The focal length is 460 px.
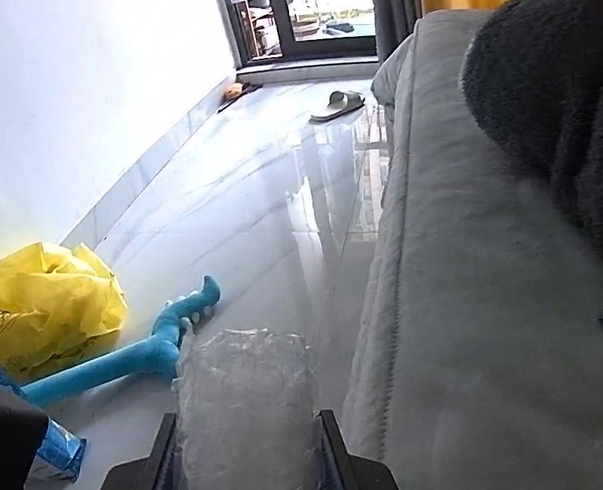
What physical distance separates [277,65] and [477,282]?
6.892ft

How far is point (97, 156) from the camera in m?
1.246

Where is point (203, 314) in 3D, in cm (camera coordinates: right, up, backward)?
(-20.0, -14.1, -92.6)

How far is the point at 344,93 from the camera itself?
174.2cm

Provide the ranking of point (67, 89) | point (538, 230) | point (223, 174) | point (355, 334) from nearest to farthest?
1. point (538, 230)
2. point (355, 334)
3. point (67, 89)
4. point (223, 174)

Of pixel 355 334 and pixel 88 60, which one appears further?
pixel 88 60

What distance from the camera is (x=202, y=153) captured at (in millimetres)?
1610

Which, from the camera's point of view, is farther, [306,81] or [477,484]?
[306,81]

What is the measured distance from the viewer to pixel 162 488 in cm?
7.9

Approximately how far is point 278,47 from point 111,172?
4.308ft

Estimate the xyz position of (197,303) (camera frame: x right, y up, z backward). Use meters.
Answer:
(-0.210, -0.118, -0.917)

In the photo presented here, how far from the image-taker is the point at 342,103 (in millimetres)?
1701

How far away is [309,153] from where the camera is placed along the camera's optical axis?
1.452 metres

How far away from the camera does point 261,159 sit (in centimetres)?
148.3

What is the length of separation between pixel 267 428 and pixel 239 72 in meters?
2.271

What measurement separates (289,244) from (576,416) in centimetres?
92.1

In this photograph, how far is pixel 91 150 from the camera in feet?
4.001

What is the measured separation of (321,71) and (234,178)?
36.96 inches

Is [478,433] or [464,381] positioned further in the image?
[464,381]

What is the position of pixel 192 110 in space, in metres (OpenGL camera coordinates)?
(-0.422, 0.548, -1.768)

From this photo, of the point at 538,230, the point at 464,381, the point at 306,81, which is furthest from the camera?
the point at 306,81

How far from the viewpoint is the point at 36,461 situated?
23.15 inches

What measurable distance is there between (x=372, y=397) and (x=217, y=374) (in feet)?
0.483
